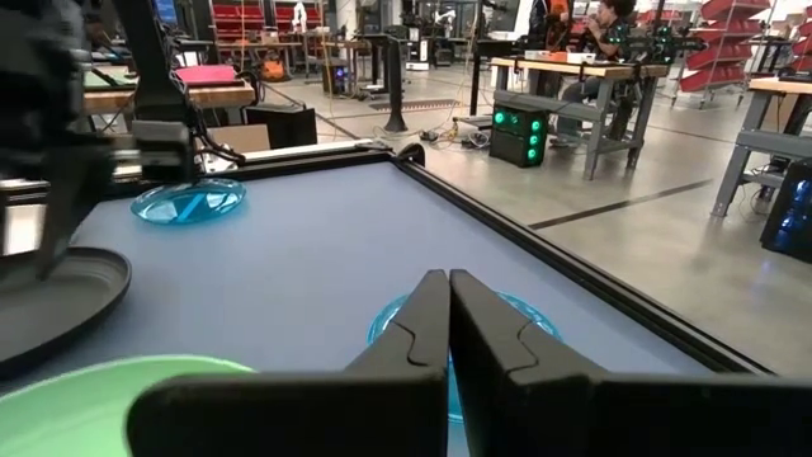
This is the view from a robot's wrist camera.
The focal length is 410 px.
<question>How far must the arm move sideways so the gripper is aligned with the green plate seen at x=64, y=417? Answer in m.</question>
<answer>Left: 0.235 m</answer>
<question>How far ahead of the fingertips, in the direction they point, is the green plate seen at x=64, y=417? Answer in m.</question>
<answer>0.107 m</answer>
<question>wrist view, how much up or down to line the jaws with the green plate seen at x=64, y=417? Answer in m.</question>
<answer>Down: 0.153 m</answer>
